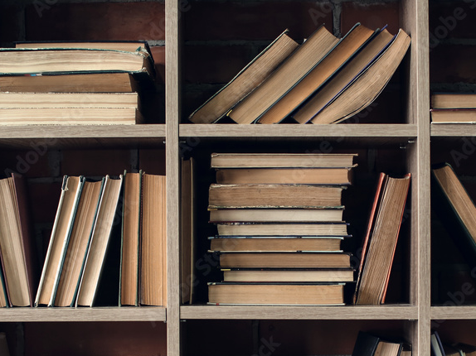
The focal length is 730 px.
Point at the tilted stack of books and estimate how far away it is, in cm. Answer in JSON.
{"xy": [309, 78], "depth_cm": 112.1}
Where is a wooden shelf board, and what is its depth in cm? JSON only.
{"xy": [298, 313], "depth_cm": 108.6}
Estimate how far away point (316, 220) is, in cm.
111.2
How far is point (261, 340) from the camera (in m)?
1.284
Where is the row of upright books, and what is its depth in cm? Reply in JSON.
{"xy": [70, 244], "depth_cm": 111.5}
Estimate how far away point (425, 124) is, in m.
1.090
